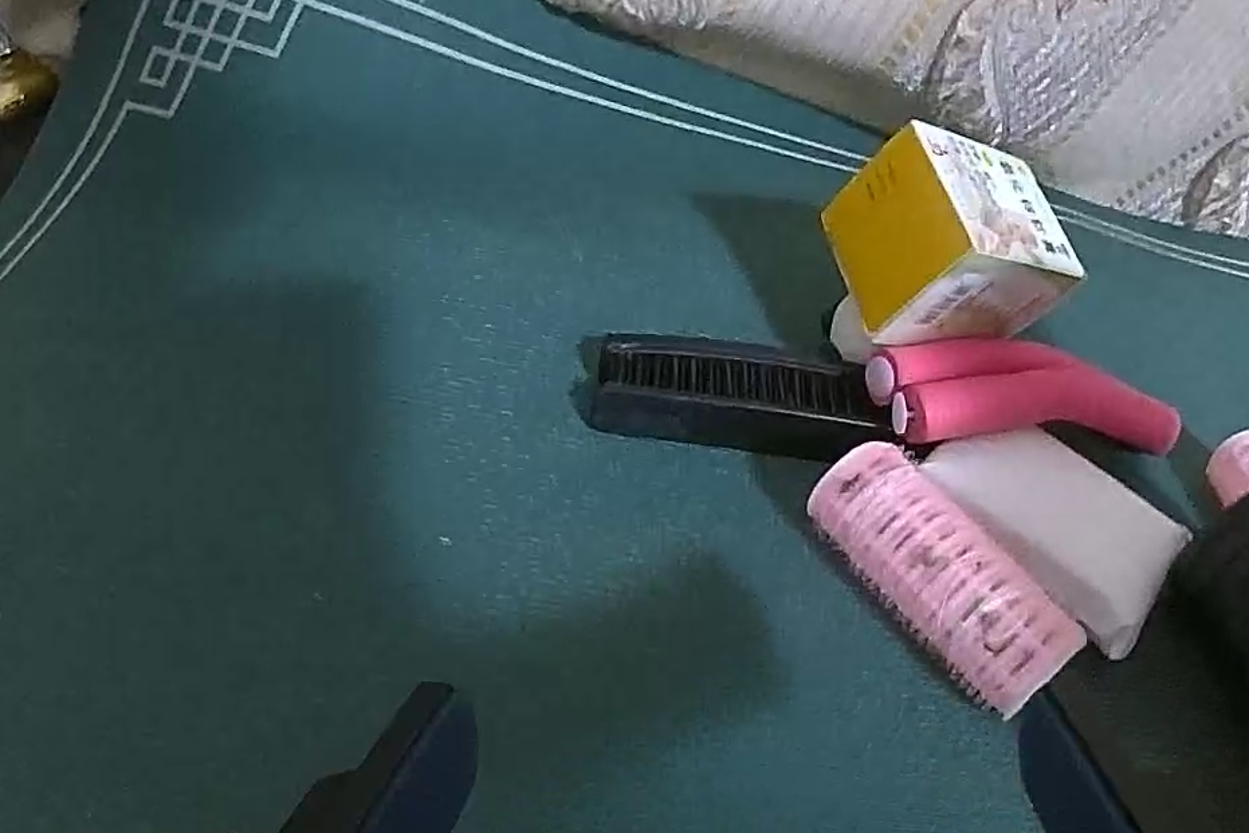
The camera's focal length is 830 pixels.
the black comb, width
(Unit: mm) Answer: 29
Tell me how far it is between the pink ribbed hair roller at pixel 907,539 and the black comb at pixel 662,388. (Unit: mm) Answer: 76
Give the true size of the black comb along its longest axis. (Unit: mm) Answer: 77
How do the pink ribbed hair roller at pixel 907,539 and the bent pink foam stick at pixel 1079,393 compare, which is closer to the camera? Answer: pink ribbed hair roller
